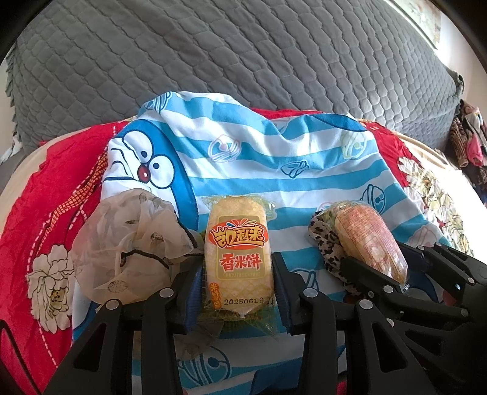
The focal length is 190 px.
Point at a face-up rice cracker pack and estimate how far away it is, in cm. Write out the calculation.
Pixel: (239, 252)
Edges: (205, 258), (270, 253)
Span in pixels = sqrt((270 - 205)^2 + (258 - 253)^2) = 65 px
True span ≈ 3.8 cm
Depth = focal length * true span / span in pixels = 190 * 3.8 / 65 = 11.1 cm
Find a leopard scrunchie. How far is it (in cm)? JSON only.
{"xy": [323, 243], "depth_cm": 14.0}
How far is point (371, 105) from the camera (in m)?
0.42
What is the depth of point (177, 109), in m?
0.15
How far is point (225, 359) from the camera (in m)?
0.10
